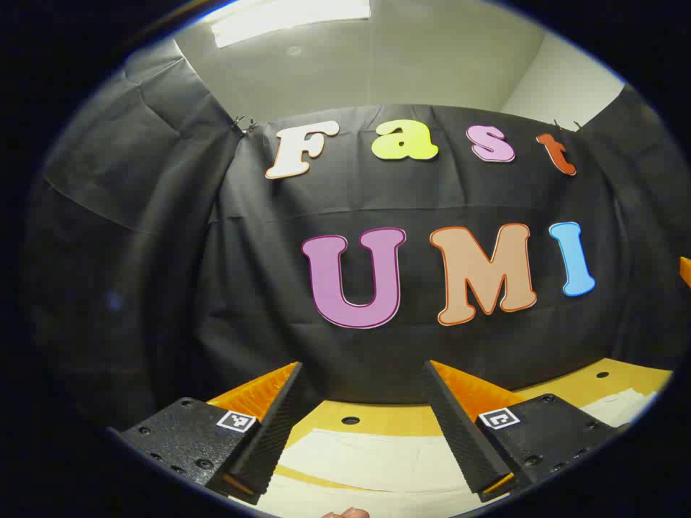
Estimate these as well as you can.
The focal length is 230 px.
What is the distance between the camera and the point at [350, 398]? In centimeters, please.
Approx. 62.2 centimeters.
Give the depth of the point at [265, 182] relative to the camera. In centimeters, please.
Approx. 79.4 centimeters.
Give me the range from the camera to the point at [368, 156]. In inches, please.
Approx. 28.0 inches.
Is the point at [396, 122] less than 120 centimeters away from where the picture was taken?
Yes.
